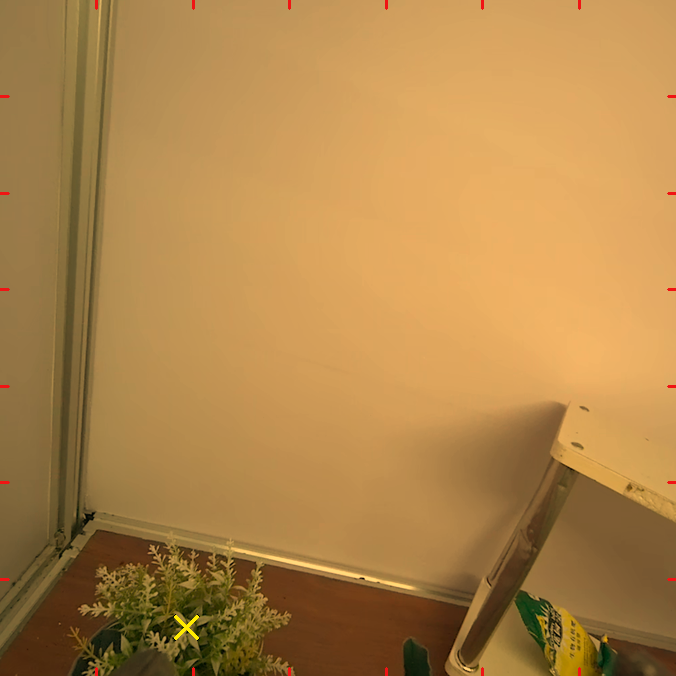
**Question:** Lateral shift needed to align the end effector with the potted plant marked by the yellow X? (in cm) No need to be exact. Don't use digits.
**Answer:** left fourteen centimetres

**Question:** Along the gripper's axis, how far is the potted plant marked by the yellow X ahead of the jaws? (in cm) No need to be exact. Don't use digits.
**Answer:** sixteen centimetres

